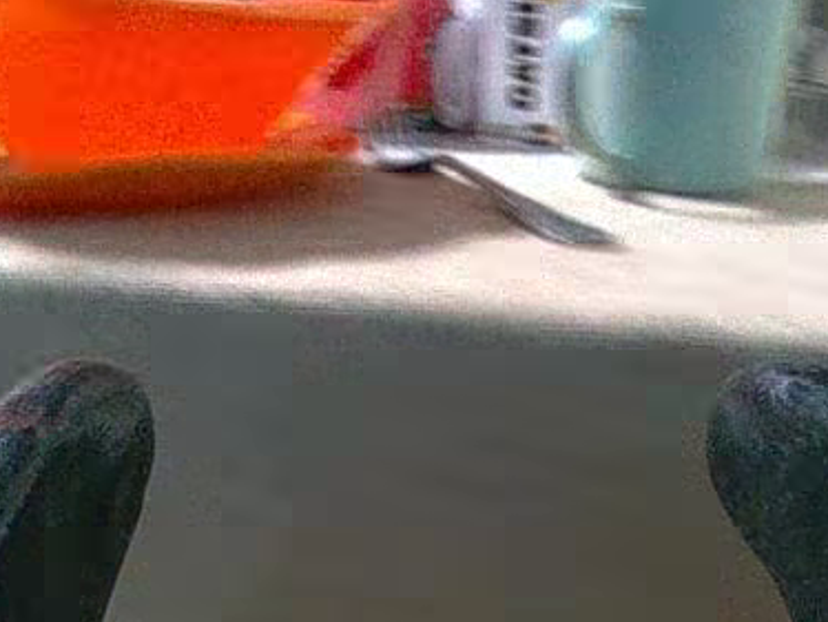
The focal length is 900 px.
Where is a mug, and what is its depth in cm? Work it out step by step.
Pixel: (682, 76)
Edges: (555, 58), (784, 93)
Size in pixels = √((784 − 555)² + (93 − 58)²) = 232 px
True size ≈ 9.0 cm
Depth = focal length × true size / size in pixels = 900 × 9.0 / 232 = 34.9 cm
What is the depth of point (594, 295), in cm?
20.3
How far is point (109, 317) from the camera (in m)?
0.20
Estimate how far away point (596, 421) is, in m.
0.19
